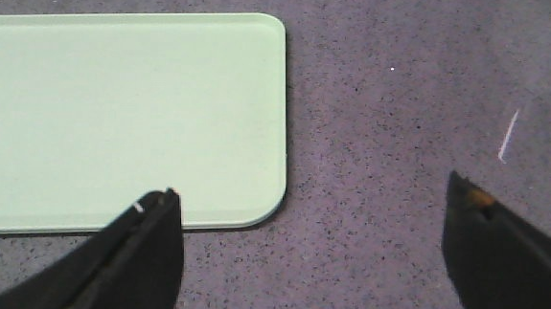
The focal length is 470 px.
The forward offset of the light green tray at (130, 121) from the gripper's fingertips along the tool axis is 28 cm.
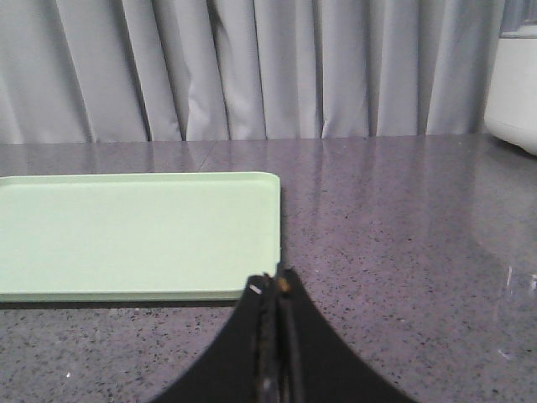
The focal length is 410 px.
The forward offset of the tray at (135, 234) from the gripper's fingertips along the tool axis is 26 cm.
